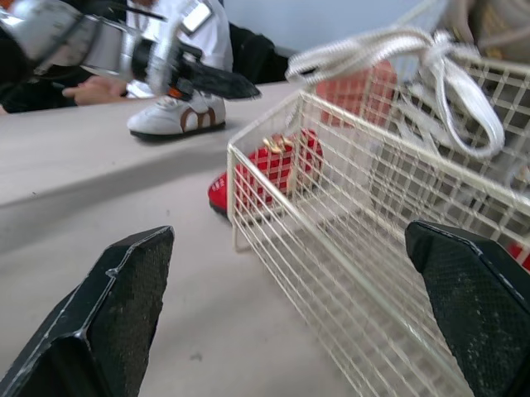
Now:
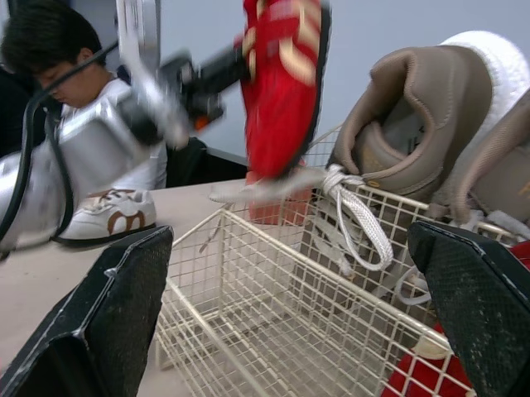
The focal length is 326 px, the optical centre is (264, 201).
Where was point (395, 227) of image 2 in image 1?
[513, 110]
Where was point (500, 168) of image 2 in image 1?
out of view
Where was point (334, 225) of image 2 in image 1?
[429, 113]
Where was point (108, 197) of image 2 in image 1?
hidden
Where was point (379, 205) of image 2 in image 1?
[495, 83]
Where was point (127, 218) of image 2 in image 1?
[199, 115]
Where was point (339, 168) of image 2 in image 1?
[448, 36]
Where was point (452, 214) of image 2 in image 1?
out of view
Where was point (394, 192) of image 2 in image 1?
[522, 61]
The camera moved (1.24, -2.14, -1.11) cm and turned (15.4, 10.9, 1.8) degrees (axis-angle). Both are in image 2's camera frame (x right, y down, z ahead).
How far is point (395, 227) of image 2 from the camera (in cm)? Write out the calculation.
Same point in image 1: (513, 110)
Lens distortion: too large to triangulate
Depth: about 22.9 cm
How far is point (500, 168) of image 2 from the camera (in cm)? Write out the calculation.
Same point in image 1: out of view, so can't triangulate
Depth: about 17.3 cm
